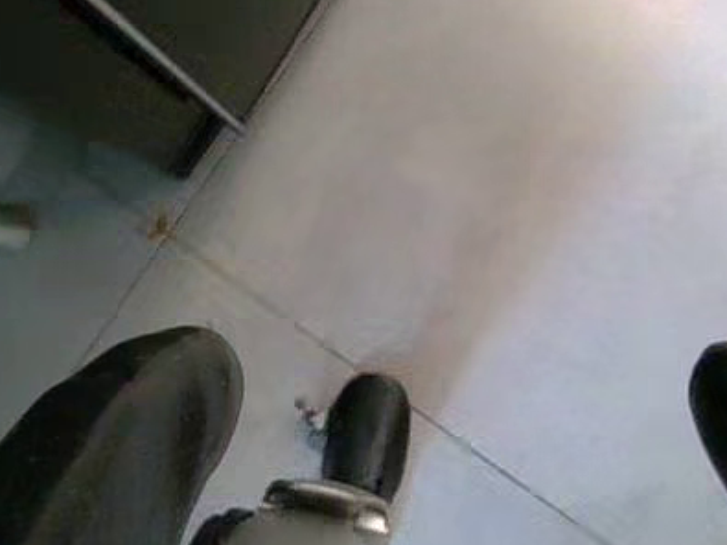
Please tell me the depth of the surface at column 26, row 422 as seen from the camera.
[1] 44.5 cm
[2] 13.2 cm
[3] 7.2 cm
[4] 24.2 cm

3

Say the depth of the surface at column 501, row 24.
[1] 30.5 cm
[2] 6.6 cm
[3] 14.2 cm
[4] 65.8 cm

4

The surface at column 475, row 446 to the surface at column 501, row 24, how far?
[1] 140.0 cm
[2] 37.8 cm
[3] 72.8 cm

2

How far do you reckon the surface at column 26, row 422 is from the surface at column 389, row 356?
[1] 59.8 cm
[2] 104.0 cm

1

